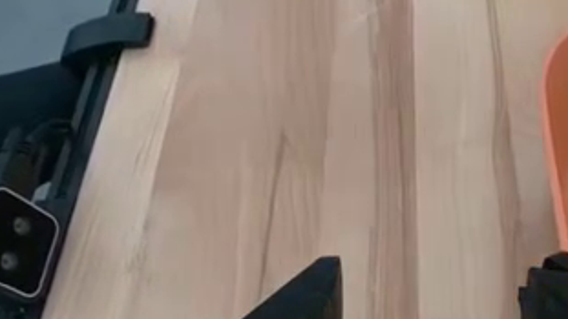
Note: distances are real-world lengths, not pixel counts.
The vector from the spot at pixel 170,106 to the spot at pixel 183,132 has a length of 0.022 m.
Looking through the camera, the spot at pixel 170,106 is about 0.354 m away.
Of the spot at pixel 183,132 and the spot at pixel 399,195, the shallower in depth is the spot at pixel 399,195.
